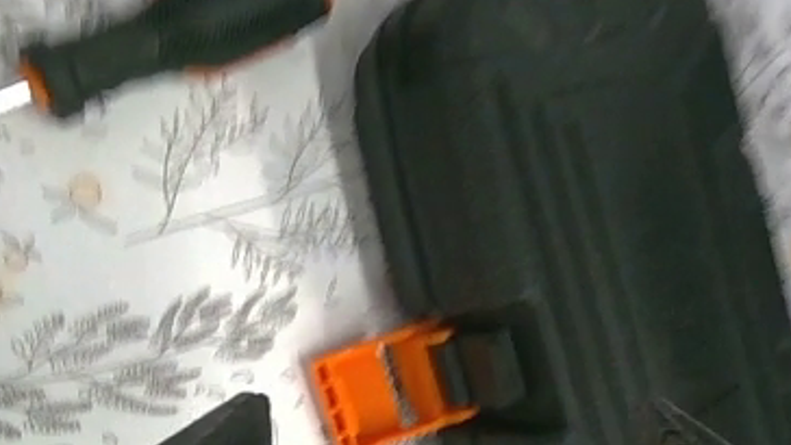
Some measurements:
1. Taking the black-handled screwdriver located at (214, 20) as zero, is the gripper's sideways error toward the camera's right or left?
right
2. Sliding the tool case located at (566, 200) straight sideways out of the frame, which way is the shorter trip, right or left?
right
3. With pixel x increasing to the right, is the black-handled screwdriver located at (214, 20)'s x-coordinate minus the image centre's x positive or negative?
negative
